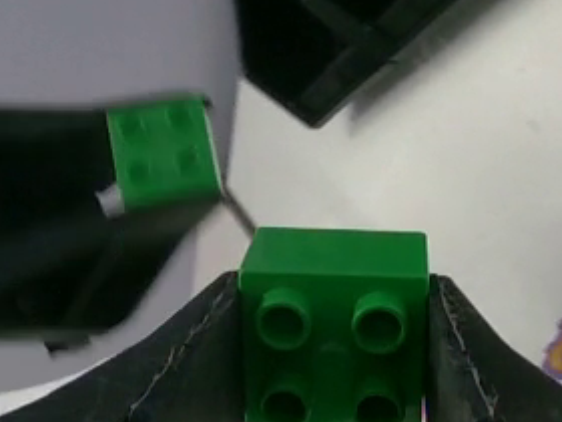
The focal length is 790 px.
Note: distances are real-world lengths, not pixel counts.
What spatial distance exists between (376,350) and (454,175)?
1.168ft

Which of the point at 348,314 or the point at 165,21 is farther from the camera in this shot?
the point at 165,21

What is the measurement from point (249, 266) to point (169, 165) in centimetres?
13.2

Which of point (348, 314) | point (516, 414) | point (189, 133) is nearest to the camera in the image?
point (516, 414)

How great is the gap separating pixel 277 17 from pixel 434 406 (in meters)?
0.499

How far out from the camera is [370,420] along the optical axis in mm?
136

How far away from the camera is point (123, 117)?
266 millimetres

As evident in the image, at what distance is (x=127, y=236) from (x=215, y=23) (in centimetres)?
58.2

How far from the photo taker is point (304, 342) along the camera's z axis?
5.26 inches

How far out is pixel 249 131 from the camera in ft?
2.588

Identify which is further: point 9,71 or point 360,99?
point 9,71

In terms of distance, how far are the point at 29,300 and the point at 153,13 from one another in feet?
1.840

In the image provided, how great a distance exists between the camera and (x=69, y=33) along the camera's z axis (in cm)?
76.9

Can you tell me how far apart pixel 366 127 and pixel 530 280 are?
20.0 centimetres

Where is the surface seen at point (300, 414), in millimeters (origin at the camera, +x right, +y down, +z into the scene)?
(4, 36, 139)

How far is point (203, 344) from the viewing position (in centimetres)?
11.0

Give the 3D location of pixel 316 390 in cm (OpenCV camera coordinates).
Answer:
(0.6, 3.1, 13.7)

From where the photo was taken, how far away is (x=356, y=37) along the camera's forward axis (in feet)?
1.537

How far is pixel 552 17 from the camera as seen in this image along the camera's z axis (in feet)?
1.253

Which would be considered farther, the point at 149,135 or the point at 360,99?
the point at 360,99

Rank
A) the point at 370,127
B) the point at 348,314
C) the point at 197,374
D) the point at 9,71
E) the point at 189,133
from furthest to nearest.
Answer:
the point at 9,71 > the point at 370,127 > the point at 189,133 > the point at 348,314 > the point at 197,374

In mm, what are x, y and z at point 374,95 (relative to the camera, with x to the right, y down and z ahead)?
(67, -82, 555)

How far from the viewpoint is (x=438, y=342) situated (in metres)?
0.109
